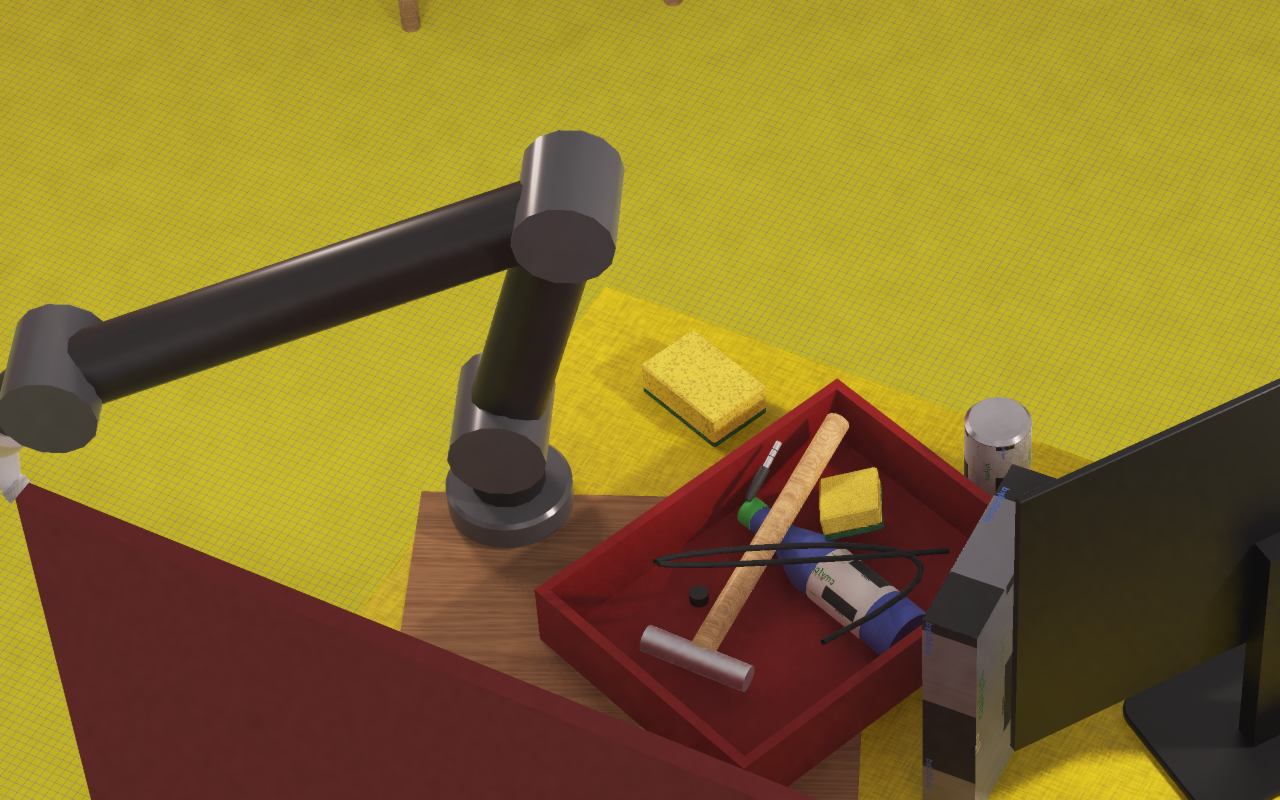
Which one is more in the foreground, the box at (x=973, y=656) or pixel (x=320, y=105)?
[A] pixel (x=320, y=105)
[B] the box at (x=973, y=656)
[B]
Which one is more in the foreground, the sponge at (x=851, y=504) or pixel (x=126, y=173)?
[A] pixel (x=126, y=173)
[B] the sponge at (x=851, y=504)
[B]
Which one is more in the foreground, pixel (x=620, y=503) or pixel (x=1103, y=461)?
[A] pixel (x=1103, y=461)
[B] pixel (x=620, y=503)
[A]
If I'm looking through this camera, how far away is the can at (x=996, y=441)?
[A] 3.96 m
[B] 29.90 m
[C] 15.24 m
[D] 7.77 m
[A]
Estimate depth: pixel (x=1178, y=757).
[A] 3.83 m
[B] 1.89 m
[A]
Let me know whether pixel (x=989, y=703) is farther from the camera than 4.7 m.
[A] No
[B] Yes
[A]
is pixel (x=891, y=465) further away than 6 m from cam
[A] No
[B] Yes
[A]
